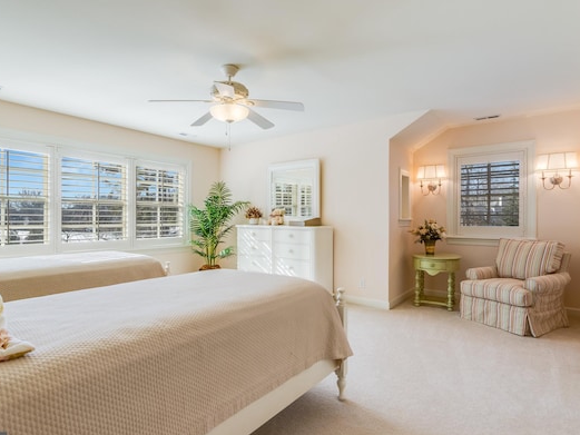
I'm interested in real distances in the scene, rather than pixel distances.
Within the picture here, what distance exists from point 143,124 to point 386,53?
11.4 feet

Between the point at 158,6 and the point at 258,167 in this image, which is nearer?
the point at 158,6

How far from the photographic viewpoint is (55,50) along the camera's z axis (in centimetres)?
265

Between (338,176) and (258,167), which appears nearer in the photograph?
(338,176)

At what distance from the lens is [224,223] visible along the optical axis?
19.0 feet

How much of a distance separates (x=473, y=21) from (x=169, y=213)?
481 cm

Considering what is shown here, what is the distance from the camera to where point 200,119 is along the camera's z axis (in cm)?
315

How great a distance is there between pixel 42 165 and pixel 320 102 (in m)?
3.51

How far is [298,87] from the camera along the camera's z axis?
11.2 feet

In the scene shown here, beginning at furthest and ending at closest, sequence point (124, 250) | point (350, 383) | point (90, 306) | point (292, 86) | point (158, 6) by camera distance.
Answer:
point (124, 250)
point (292, 86)
point (350, 383)
point (158, 6)
point (90, 306)

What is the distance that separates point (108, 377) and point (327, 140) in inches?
172

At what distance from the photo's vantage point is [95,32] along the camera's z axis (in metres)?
2.39

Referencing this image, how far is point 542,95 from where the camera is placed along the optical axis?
3625 mm

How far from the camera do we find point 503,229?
15.1 feet

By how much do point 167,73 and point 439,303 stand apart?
14.1ft

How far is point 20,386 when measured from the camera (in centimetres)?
93

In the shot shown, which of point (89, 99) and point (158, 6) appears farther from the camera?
point (89, 99)

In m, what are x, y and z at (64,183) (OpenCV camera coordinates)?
(-2.94, -0.45, 4.33)

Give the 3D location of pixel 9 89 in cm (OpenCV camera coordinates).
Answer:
(-292, -133, 347)

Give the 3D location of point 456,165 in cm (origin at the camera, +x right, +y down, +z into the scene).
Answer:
(243, -76, 492)

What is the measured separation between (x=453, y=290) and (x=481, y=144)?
6.83 ft

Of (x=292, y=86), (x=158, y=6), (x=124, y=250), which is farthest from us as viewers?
(x=124, y=250)

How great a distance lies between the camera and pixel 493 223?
184 inches
